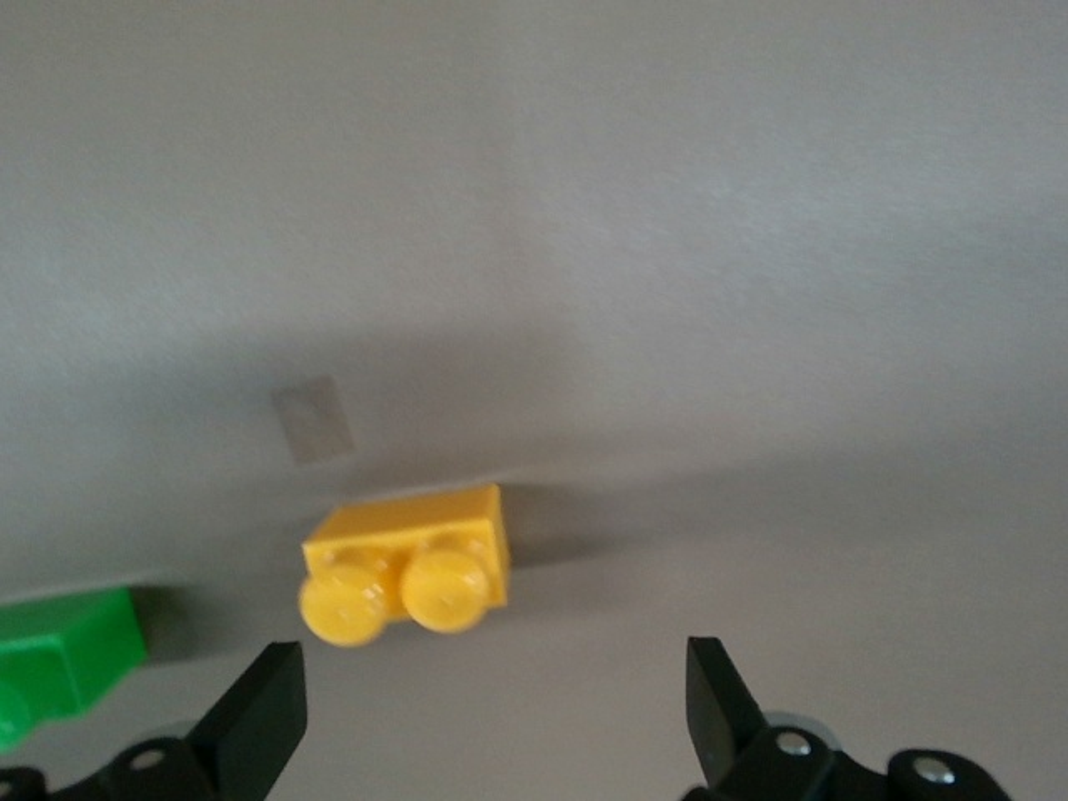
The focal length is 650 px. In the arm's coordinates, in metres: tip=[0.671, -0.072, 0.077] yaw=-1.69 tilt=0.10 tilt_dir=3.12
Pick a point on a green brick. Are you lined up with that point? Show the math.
Green brick: at (59, 659)
Spot straight below the gripper: (507, 556)
Offset right in the picture ≈ -0.152 m
Offset up in the picture ≈ -0.029 m
Picture right, in the arm's axes = (cos(yaw), sin(yaw)) = (cos(-1.69), sin(-1.69)) = (-0.119, -0.993)
Picture up, in the arm's axes = (-sin(yaw), cos(yaw)) = (0.993, -0.119)
Move = offset right * picture right + offset up * picture up = -0.152 * (-0.119, -0.993) + (-0.029) * (0.993, -0.119) = (-0.011, 0.154) m
Goal = tip + move = (0.671, -0.072) + (-0.011, 0.154) = (0.660, 0.082) m
Distance to move = sqrt((-0.011)^2 + 0.154^2) = 0.154 m
Lined up (within 0.02 m)? 0.154 >= 0.02, so no
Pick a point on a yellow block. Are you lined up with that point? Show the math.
Yellow block: at (409, 563)
Spot straight below the gripper: (507, 556)
Offset right in the picture ≈ -0.030 m
Offset up in the picture ≈ 0.005 m
Picture right, in the arm's axes = (cos(yaw), sin(yaw)) = (cos(-1.69), sin(-1.69)) = (-0.119, -0.993)
Picture up, in the arm's axes = (-sin(yaw), cos(yaw)) = (0.993, -0.119)
Move = offset right * picture right + offset up * picture up = -0.030 * (-0.119, -0.993) + 0.005 * (0.993, -0.119) = (0.009, 0.029) m
Goal = tip + move = (0.671, -0.072) + (0.009, 0.029) = (0.680, -0.043) m
Distance to move = sqrt(0.009^2 + 0.029^2) = 0.030 m
Lined up (within 0.02 m)? 0.030 >= 0.02, so no
